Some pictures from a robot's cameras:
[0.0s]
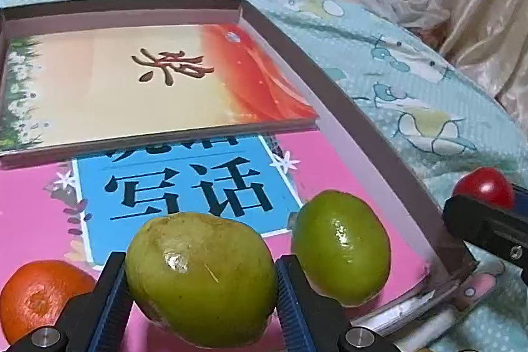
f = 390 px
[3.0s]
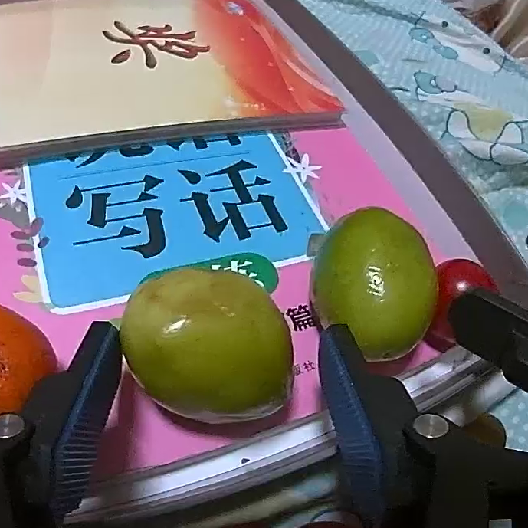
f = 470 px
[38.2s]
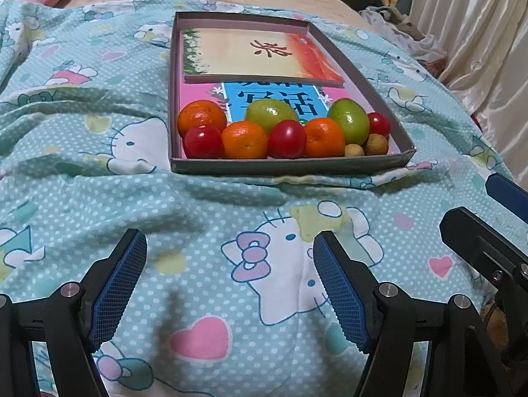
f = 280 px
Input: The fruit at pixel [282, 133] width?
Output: about 28 mm
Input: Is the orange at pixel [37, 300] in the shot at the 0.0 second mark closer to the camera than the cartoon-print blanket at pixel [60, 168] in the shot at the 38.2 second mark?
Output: yes
